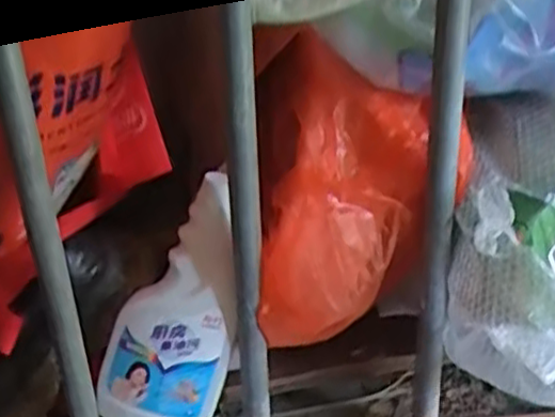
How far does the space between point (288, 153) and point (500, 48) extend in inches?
6.46

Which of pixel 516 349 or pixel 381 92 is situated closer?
pixel 516 349

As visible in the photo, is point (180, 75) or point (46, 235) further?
point (180, 75)

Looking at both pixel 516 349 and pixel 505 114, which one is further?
pixel 505 114

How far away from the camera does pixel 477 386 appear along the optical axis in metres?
0.692

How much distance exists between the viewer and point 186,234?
1.875 feet

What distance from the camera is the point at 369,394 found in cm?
69.1

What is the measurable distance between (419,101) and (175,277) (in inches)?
8.88

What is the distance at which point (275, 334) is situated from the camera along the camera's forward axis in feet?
1.886

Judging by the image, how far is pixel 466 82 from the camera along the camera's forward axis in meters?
0.500

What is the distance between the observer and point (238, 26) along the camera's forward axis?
0.467m

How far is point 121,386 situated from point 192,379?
0.189 feet

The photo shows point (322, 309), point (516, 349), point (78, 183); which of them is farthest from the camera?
point (78, 183)

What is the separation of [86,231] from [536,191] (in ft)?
1.087

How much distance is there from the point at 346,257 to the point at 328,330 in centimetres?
6.5

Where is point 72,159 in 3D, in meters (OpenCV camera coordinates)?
(-0.152, -0.036, 0.560)

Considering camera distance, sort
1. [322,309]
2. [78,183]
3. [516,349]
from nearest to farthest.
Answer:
[516,349] < [322,309] < [78,183]

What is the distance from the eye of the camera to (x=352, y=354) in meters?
0.664

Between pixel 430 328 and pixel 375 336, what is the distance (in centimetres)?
12.5

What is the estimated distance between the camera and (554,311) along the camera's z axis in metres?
0.479

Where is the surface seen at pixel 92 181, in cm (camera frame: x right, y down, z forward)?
(-15.0, -2.2, 61.4)

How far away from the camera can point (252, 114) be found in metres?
0.501

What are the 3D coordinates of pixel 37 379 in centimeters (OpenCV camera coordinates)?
(-19.8, 14.0, 62.6)
